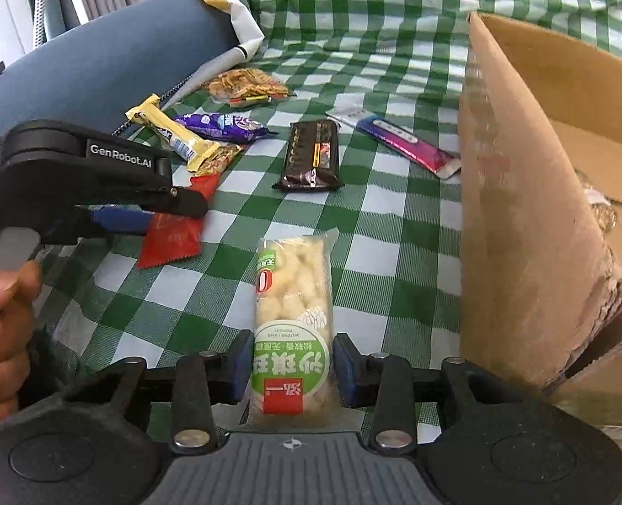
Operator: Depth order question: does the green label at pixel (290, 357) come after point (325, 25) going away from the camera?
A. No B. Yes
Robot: A. No
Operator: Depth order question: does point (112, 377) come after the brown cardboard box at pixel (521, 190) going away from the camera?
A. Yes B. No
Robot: B. No
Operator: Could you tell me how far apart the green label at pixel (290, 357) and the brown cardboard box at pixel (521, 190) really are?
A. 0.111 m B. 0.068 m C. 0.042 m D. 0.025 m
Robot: A. 0.111 m
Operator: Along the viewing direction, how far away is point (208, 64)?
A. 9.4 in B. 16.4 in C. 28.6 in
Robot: B. 16.4 in
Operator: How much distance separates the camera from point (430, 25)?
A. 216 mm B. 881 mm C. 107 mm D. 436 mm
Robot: D. 436 mm
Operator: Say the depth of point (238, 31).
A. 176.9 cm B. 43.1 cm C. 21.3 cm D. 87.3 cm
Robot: B. 43.1 cm
